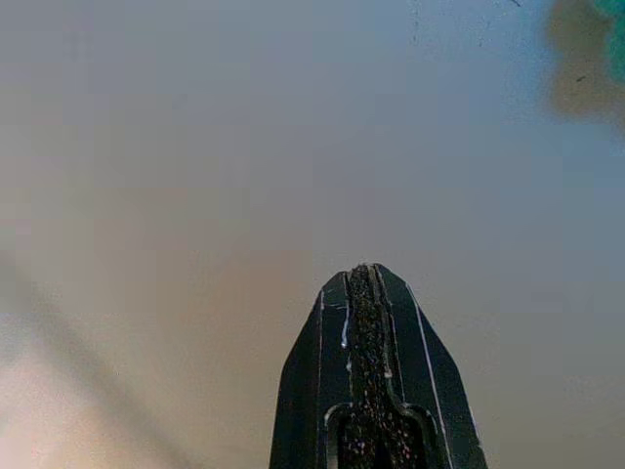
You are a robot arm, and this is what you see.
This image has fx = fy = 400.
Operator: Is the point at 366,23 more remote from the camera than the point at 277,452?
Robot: yes
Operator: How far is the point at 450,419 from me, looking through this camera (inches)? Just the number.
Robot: 2.5
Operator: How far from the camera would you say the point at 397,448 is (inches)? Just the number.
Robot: 2.4
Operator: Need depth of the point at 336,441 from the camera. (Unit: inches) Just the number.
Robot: 2.5
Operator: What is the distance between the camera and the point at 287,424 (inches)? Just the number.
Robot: 2.6
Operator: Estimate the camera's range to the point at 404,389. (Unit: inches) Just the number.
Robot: 2.7
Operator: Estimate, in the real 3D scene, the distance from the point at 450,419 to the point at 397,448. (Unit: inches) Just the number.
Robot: 0.4
